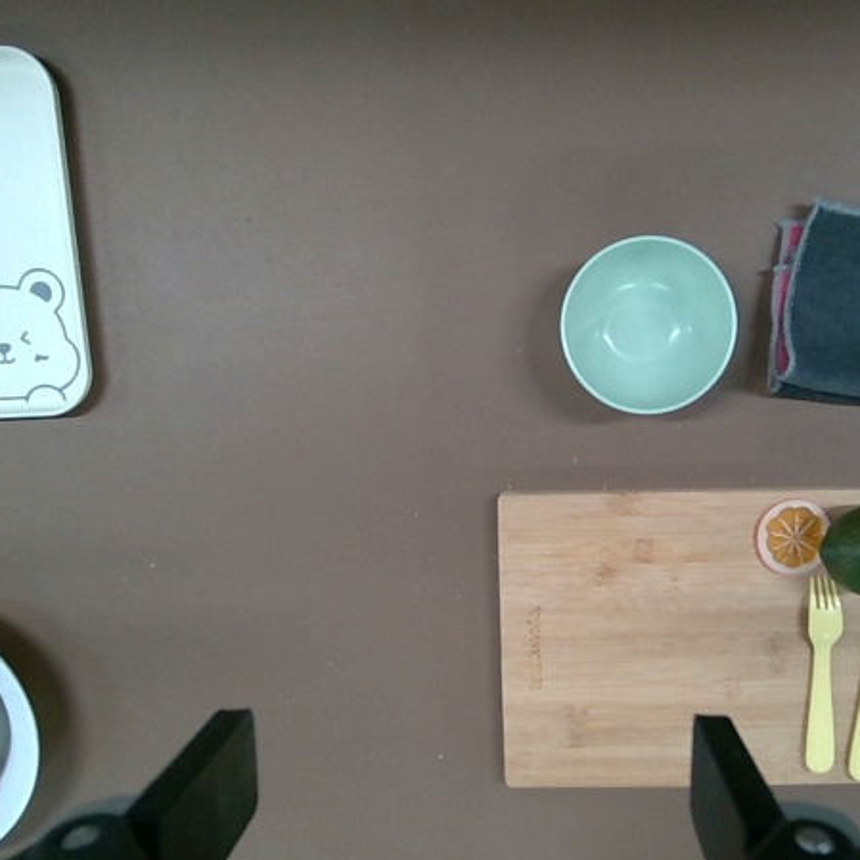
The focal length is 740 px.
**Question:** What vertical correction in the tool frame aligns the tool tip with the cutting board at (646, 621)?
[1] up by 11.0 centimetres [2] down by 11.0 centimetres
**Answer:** [2] down by 11.0 centimetres

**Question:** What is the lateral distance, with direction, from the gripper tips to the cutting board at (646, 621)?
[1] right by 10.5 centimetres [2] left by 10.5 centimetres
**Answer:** [1] right by 10.5 centimetres

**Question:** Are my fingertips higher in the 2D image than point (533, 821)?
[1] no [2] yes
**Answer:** [2] yes

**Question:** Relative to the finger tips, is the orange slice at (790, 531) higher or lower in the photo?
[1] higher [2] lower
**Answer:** [1] higher

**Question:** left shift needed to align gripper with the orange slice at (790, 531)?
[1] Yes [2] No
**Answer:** [2] No

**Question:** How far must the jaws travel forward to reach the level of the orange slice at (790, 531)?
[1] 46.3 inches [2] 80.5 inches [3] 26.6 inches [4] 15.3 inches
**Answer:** [4] 15.3 inches

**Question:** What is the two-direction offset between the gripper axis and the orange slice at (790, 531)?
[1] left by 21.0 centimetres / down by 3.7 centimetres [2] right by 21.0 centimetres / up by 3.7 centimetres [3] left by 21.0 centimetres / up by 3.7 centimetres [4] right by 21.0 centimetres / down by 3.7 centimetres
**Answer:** [4] right by 21.0 centimetres / down by 3.7 centimetres

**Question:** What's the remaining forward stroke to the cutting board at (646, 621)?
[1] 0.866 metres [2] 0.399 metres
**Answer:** [2] 0.399 metres

